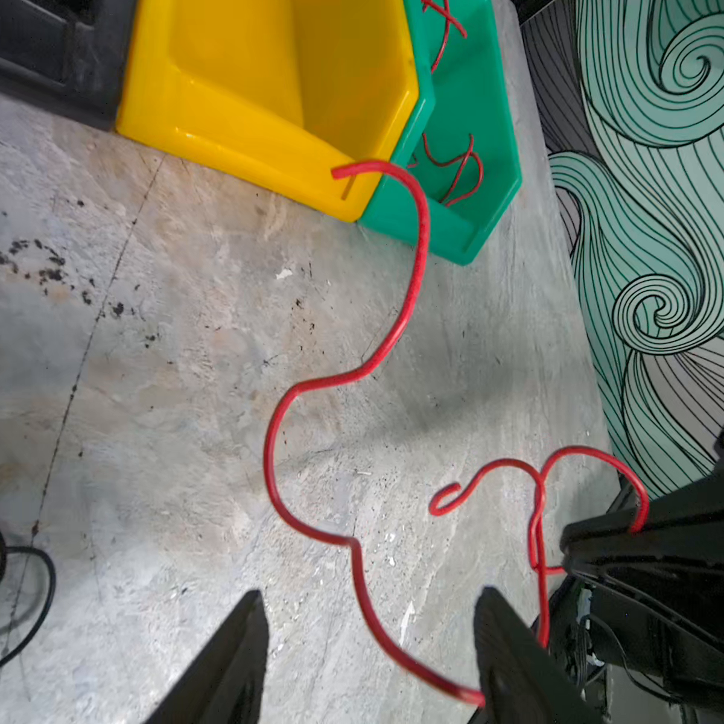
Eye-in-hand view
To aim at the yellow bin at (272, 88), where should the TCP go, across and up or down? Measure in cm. left 5.3cm, up 11.9cm
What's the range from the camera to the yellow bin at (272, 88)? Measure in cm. 23.5cm
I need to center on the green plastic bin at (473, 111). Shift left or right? right
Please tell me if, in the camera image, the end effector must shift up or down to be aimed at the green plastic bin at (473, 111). up
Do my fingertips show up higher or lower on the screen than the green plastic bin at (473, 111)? lower
